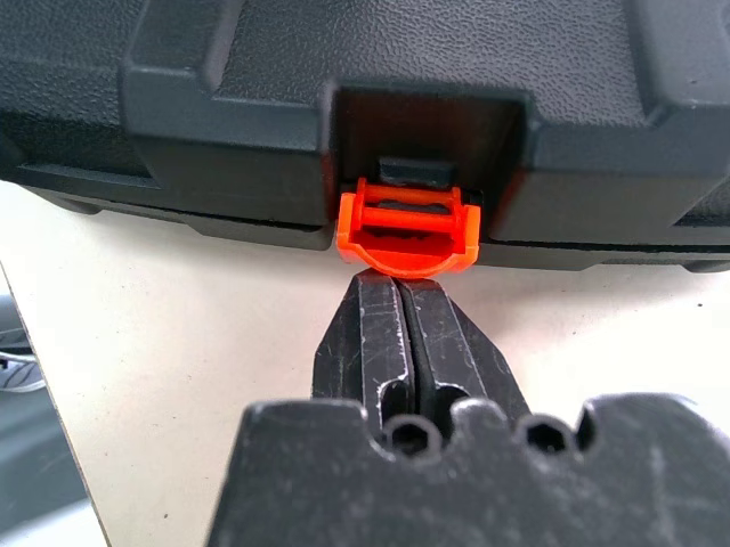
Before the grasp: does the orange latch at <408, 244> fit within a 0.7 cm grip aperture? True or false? False.
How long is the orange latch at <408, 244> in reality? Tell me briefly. That's around 3 cm.
